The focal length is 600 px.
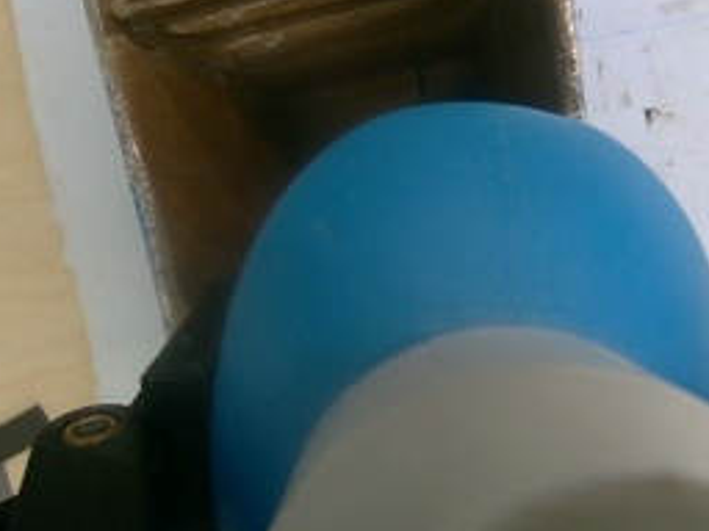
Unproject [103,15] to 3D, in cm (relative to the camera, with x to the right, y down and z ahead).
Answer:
(-5.7, -5.7, 13.9)

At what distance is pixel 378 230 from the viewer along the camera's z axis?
8.5cm

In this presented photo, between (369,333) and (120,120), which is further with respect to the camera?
(120,120)

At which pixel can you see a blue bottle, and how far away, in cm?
[472,305], 7.8 cm

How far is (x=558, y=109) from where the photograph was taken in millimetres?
132

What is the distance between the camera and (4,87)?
0.328 m

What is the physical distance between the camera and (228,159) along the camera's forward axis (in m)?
0.197

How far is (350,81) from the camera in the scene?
287 millimetres

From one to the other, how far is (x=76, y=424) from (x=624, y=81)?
282mm

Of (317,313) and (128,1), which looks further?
(128,1)

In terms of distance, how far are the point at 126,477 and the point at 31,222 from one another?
0.308 metres

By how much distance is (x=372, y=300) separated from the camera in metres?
0.080

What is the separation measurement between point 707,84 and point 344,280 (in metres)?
0.274

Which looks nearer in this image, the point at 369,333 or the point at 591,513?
the point at 591,513

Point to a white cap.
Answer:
(555,482)

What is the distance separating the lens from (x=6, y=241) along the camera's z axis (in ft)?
1.120

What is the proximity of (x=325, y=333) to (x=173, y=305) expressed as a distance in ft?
0.254

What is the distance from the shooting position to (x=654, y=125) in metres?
0.285

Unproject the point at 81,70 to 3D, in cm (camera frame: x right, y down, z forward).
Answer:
(-14.2, -10.2, 31.6)
